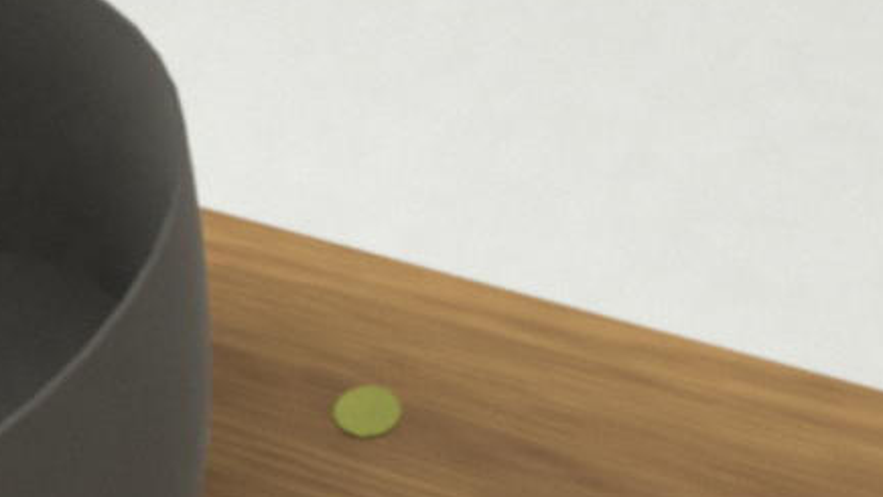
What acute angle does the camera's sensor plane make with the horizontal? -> 49°
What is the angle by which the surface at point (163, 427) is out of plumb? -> 4°
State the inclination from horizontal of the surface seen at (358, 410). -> 0°
